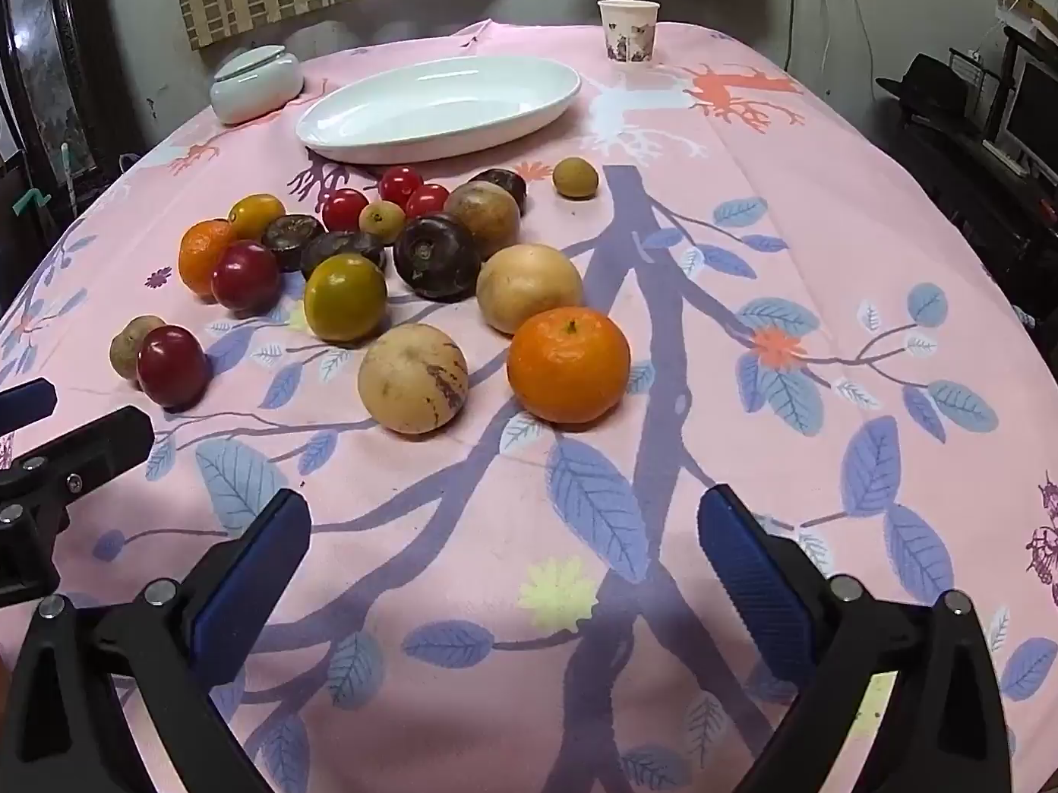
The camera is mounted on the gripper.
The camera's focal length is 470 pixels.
Please report the distance between the lens and the tan fruit. About 15.6 cm from the camera.
Tell me how wide the tan fruit is. My estimate is 4.0 cm.
